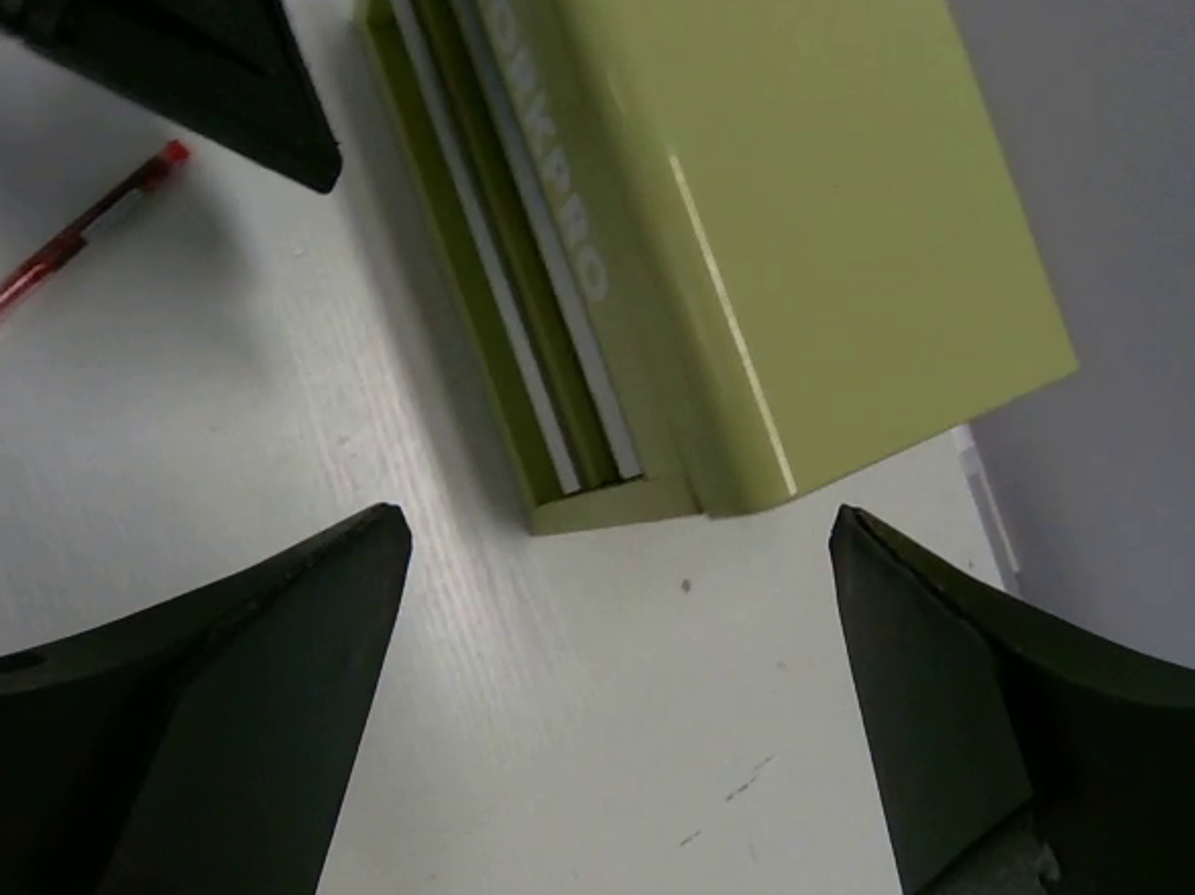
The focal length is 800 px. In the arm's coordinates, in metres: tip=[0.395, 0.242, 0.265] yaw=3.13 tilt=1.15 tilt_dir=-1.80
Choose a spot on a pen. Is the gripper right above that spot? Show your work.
Pen: pixel (143, 182)
Where the gripper would land: (406, 574)
Gap right in the image ≈ -0.125 m
Gap up in the image ≈ 0.165 m
Image right, in the arm's axes = (cos(yaw), sin(yaw)) = (cos(3.13), sin(3.13)) = (-1.000, 0.012)
Image up, in the arm's axes = (-sin(yaw), cos(yaw)) = (-0.012, -1.000)
Move = gap right × image right + gap up × image up = -0.125 × (-1.000, 0.012) + 0.165 × (-0.012, -1.000) = (0.123, -0.167) m
New position = tip + move = (0.395, 0.242) + (0.123, -0.167) = (0.518, 0.075) m
Length of the move = √(0.123² + (-0.167)²) = 0.207 m
Lined up (within 0.02 m)? 0.207 ≥ 0.02, so no
